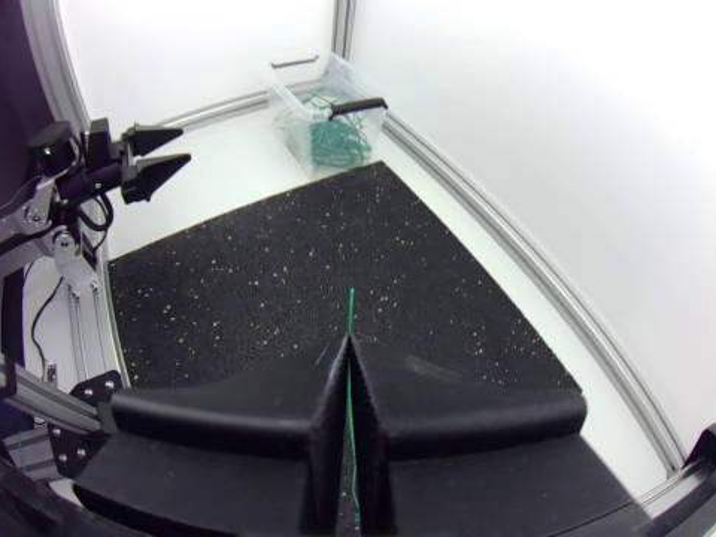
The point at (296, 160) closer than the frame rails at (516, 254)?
No

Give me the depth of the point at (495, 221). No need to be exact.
0.61 meters

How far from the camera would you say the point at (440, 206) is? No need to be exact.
0.66 meters

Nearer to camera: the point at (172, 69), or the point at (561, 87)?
The point at (561, 87)

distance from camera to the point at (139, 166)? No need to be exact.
0.34 meters

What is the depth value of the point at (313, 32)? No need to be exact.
0.74 meters

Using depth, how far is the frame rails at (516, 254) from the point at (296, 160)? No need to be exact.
0.49 meters

